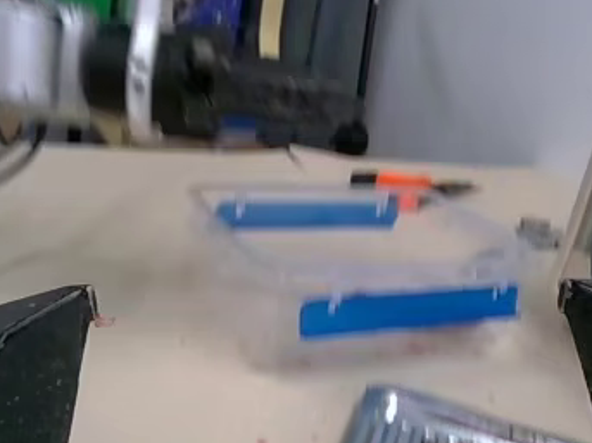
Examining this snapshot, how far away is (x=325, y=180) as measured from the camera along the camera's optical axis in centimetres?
70.8

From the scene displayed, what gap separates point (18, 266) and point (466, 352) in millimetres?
286

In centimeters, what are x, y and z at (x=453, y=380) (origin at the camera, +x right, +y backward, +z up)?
(9.0, -38.4, -9.1)

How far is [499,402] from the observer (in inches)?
14.66

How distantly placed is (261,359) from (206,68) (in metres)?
0.159

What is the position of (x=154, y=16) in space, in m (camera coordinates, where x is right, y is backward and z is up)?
(-0.070, -0.342, 0.101)

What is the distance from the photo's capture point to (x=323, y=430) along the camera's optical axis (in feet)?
1.065

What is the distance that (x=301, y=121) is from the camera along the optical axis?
0.353 metres

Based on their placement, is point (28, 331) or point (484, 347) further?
point (484, 347)

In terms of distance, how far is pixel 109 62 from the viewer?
1.127 feet

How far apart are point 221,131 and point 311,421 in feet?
0.500

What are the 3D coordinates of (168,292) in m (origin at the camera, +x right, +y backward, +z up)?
(-0.081, -0.432, -0.045)

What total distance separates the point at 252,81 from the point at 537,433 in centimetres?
22.2

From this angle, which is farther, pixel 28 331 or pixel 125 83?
pixel 125 83

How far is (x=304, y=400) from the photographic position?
34.6cm

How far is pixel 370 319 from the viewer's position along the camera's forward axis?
359mm

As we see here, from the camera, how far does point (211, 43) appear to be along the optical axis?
0.339 m

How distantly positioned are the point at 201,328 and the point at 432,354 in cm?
13.9

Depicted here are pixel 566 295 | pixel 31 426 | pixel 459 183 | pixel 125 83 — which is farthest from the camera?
pixel 459 183

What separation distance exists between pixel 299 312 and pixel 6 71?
0.614ft

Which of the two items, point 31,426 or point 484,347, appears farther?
point 484,347

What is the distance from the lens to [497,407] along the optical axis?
0.367 metres

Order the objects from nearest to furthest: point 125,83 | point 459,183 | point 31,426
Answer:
point 31,426
point 125,83
point 459,183
